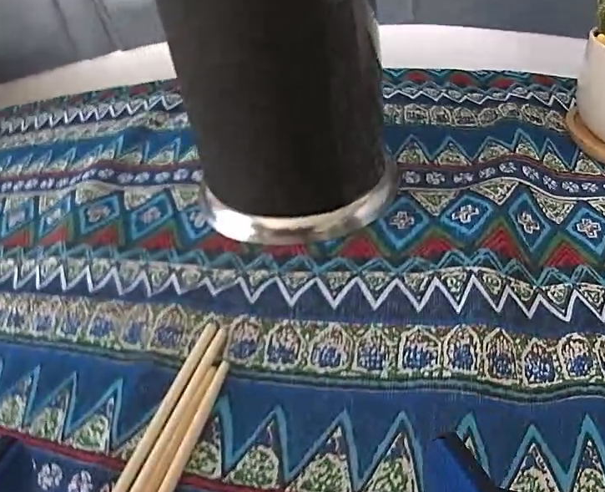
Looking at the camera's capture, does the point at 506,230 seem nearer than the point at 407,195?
Yes

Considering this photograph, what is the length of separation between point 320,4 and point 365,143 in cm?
7.9

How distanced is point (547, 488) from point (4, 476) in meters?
0.170

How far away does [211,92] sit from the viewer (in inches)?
9.01

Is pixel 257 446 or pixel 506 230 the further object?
pixel 506 230

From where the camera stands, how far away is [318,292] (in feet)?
0.769

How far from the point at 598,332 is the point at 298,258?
5.92 inches

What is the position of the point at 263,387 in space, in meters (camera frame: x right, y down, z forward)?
(-0.015, 0.056, 0.201)

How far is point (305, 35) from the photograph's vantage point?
8.03 inches

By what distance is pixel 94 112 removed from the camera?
0.438 m

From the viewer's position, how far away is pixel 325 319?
22.4 cm

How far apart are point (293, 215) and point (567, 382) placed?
0.508 ft

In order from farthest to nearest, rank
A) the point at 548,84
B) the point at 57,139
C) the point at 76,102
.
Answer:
1. the point at 76,102
2. the point at 57,139
3. the point at 548,84

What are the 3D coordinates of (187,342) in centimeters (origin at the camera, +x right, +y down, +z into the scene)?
(-5.1, 4.3, 22.2)

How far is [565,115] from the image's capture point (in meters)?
0.349

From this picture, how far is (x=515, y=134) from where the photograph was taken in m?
0.316

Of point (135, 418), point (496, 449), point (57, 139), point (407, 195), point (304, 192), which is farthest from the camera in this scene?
point (57, 139)

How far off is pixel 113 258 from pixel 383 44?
1.222 ft

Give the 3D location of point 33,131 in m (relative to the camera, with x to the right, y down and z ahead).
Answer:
(-0.253, -0.116, 0.438)

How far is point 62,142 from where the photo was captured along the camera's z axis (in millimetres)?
404

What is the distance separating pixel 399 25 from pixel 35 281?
1.376 feet

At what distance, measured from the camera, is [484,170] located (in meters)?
0.292
